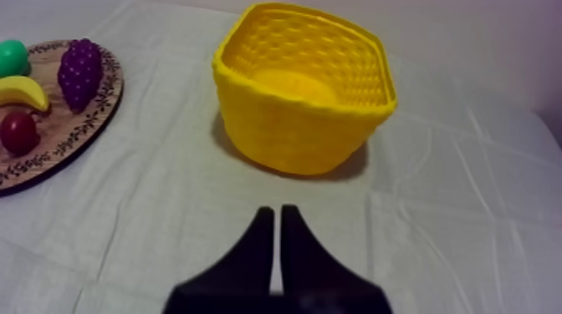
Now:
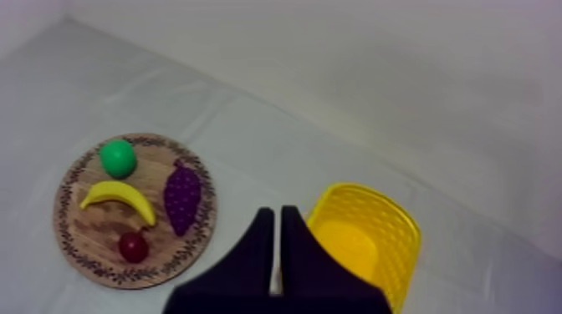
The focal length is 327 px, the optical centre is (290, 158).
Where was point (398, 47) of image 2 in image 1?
out of view
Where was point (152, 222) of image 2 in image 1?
[45, 106]
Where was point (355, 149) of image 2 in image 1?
hidden
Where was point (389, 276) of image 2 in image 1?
[360, 100]
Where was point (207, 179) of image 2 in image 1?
[111, 58]
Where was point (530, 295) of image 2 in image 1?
[525, 137]
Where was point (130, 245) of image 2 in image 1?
[13, 125]
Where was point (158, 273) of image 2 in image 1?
[50, 157]
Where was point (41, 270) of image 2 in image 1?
out of view
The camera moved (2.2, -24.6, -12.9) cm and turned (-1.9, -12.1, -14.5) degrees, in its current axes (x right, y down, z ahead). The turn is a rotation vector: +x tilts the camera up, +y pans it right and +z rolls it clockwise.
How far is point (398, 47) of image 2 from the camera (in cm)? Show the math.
Same point in image 1: out of view, so can't triangulate
Depth ≈ 54.8 cm
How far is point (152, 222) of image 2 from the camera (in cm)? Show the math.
Same point in image 1: (45, 106)
Lens distortion: too large to triangulate
Depth ≈ 49.1 cm
